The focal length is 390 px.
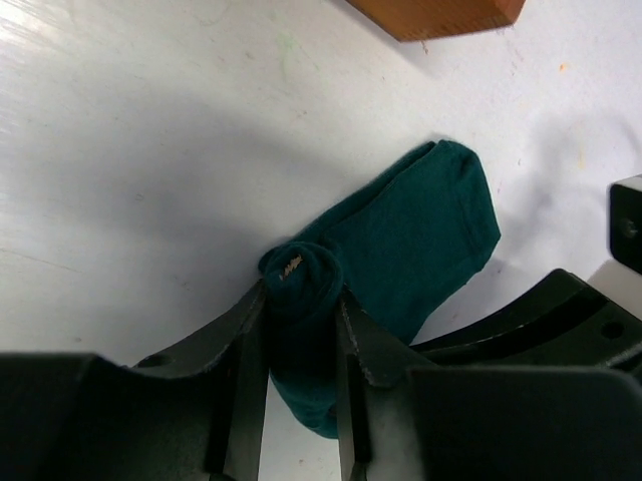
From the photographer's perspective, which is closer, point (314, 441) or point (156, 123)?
point (156, 123)

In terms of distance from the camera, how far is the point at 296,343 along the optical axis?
0.135 metres

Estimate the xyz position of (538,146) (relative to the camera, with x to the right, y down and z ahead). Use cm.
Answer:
(12.7, -5.6, 22.6)

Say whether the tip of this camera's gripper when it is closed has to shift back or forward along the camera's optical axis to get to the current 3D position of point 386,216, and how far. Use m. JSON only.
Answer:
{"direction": "forward", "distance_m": 0.022}

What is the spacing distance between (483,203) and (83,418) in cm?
20.0

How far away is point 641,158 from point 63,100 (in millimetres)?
385

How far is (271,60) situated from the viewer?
0.128 m

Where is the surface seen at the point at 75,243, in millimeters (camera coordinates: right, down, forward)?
(-71, 0, 113)

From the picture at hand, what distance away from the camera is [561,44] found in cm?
20.8

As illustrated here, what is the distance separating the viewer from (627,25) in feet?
0.779

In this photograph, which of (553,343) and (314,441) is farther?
(314,441)

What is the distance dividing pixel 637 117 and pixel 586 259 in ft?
0.359

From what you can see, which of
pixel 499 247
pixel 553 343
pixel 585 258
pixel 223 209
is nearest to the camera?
pixel 223 209

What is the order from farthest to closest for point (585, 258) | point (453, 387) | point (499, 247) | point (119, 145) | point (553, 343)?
1. point (585, 258)
2. point (499, 247)
3. point (553, 343)
4. point (119, 145)
5. point (453, 387)

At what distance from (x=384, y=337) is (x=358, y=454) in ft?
0.099

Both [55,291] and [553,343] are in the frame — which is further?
[553,343]

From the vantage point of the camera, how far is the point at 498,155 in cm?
20.8

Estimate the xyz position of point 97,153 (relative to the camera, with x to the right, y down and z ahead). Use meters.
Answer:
(-0.062, -0.025, 0.109)

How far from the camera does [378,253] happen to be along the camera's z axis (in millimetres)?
174

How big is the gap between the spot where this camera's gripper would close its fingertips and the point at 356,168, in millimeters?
53

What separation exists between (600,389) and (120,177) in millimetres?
120

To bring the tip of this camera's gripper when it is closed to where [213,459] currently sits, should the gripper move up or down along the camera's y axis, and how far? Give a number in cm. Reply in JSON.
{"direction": "down", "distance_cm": 2.2}

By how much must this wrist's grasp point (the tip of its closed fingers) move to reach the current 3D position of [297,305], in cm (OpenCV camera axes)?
(-0.2, 0.4, -1.4)

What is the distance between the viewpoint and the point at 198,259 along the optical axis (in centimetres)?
13.5

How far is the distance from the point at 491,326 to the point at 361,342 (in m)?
0.115

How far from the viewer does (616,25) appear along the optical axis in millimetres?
231

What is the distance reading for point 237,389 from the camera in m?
0.081
